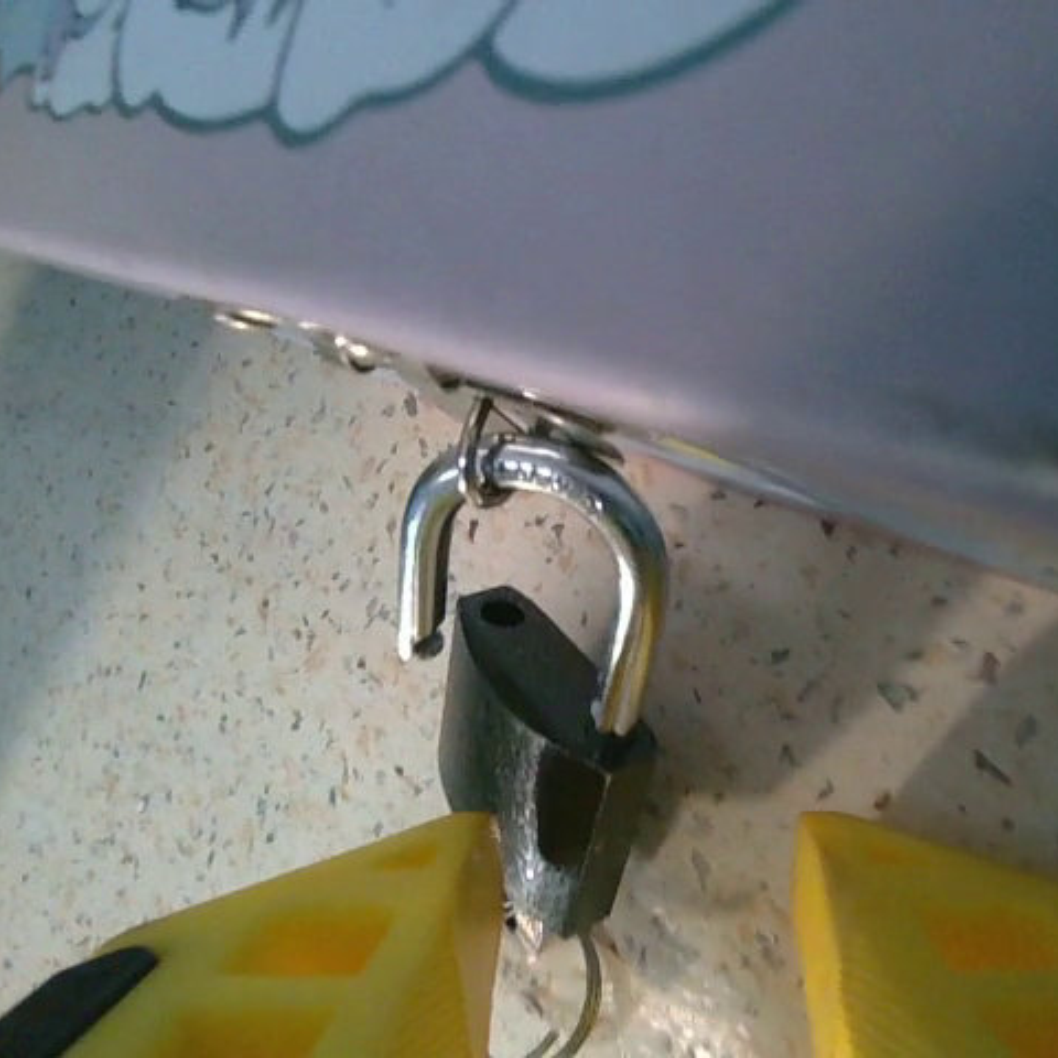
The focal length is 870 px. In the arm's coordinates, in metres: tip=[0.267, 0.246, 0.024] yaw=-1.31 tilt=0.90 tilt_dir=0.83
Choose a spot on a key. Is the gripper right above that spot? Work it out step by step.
Key: at (523, 922)
Spot straight below the gripper: (652, 857)
Gap right in the picture: about -0.023 m
Gap up in the picture: about -0.009 m
Picture right, in the arm's axes = (cos(yaw), sin(yaw)) = (cos(-1.31), sin(-1.31)) = (0.258, -0.966)
Picture up, in the arm's axes = (-sin(yaw), cos(yaw)) = (0.966, 0.258)
Move = gap right * picture right + gap up * picture up = -0.023 * (0.258, -0.966) + (-0.009) * (0.966, 0.258) = (-0.015, 0.020) m
New position = tip + move = (0.267, 0.246) + (-0.015, 0.020) = (0.252, 0.266) m
Distance to move = sqrt((-0.015)^2 + 0.020^2) = 0.025 m
Lined up (within 0.02 m)? 0.025 >= 0.02, so no
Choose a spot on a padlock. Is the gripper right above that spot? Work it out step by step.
Padlock: at (538, 761)
Spot straight below the gripper: (652, 857)
Gap right in the picture: about -0.006 m
Gap up in the picture: about 0.010 m
Picture right, in the arm's axes = (cos(yaw), sin(yaw)) = (cos(-1.31), sin(-1.31)) = (0.258, -0.966)
Picture up, in the arm's axes = (-sin(yaw), cos(yaw)) = (0.966, 0.258)
Move = gap right * picture right + gap up * picture up = -0.006 * (0.258, -0.966) + 0.010 * (0.966, 0.258) = (0.008, 0.008) m
New position = tip + move = (0.267, 0.246) + (0.008, 0.008) = (0.275, 0.254) m
Distance to move = sqrt(0.008^2 + 0.008^2) = 0.011 m
Lined up (within 0.02 m)? 0.011 < 0.02, so yes
